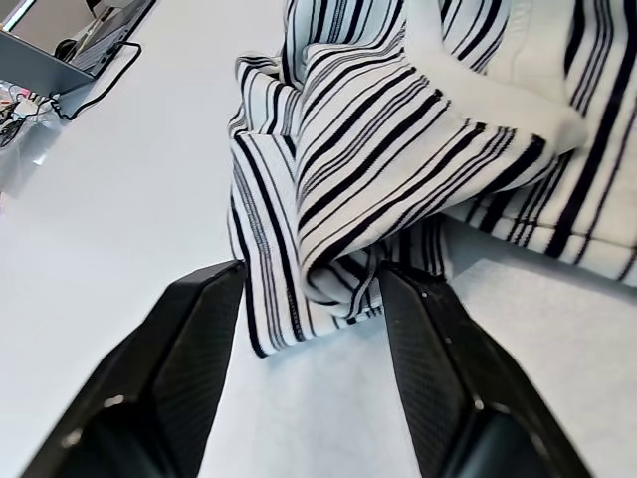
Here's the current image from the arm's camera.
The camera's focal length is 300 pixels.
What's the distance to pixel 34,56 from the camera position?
About 46.4 centimeters.
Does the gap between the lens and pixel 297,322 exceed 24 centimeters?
no
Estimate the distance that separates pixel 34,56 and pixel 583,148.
Roughly 71.1 centimeters.
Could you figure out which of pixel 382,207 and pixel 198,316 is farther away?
That's pixel 382,207.
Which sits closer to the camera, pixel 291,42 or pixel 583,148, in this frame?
Pixel 583,148 is in front.
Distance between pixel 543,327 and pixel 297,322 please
Somewhere around 8.2 centimeters.
